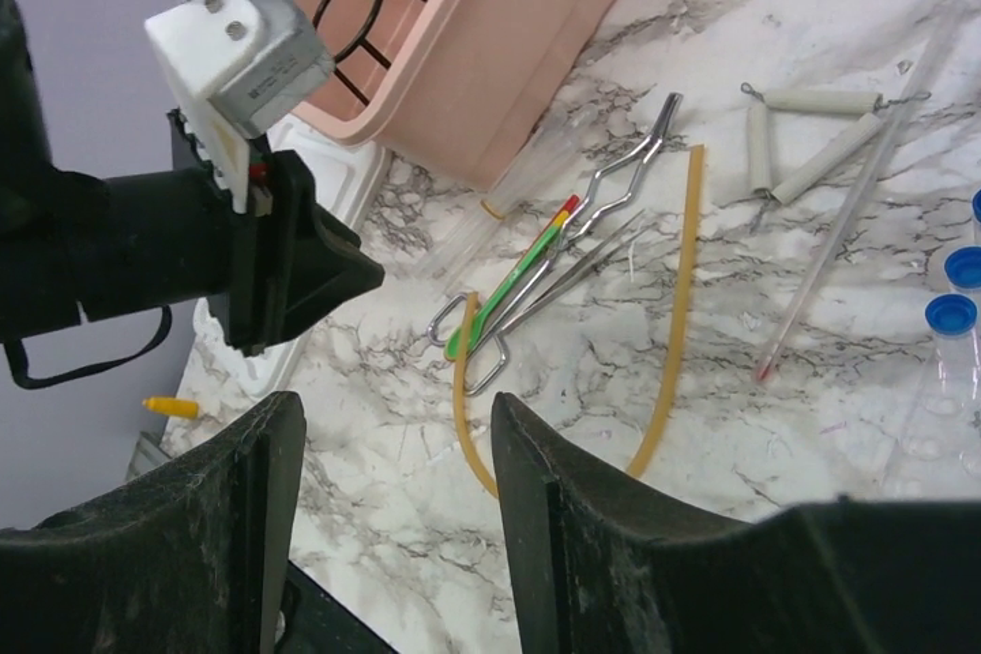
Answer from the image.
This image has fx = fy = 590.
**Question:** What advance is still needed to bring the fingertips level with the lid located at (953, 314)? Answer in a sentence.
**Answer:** Moving straight along its axis, the tool tip reaches the level of the lid located at (953, 314) after 1.9 inches.

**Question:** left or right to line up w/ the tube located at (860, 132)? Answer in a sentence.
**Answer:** Compared with the jaws, the tube located at (860, 132) is off to the right.

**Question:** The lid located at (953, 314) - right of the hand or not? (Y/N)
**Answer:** Y

